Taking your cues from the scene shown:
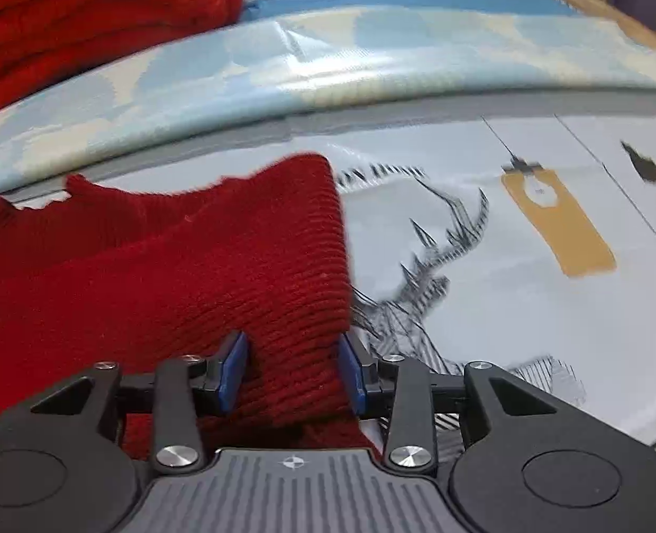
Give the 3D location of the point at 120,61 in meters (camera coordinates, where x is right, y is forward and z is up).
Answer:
(-0.310, 0.486, 0.313)

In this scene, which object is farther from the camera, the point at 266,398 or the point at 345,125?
the point at 345,125

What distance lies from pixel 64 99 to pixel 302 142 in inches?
15.61

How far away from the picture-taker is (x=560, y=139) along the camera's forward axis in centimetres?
32.9

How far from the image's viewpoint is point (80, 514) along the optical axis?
39 millimetres

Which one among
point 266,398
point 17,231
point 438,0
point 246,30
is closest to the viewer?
point 266,398

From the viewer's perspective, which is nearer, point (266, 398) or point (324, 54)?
point (266, 398)

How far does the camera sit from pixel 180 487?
0.05 meters

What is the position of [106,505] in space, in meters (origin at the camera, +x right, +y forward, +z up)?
(-0.030, 0.042, -0.034)

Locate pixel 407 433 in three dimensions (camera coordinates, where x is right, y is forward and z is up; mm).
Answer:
(15, 68, -31)

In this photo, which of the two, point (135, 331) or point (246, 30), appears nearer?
point (135, 331)

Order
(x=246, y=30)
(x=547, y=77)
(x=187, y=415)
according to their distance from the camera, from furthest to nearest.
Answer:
(x=246, y=30) → (x=547, y=77) → (x=187, y=415)

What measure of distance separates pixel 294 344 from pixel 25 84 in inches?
26.75

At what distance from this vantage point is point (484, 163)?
0.30 m

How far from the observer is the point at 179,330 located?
6.30 inches

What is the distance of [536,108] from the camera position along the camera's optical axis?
36.5cm

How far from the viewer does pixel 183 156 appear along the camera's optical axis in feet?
1.10

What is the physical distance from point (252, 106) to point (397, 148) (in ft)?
0.49

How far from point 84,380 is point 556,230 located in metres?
0.29

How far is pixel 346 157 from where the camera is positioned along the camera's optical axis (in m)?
0.32

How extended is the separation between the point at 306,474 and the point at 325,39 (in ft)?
1.74

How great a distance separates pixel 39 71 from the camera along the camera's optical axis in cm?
46.9

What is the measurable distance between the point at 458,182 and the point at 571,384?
0.17 m
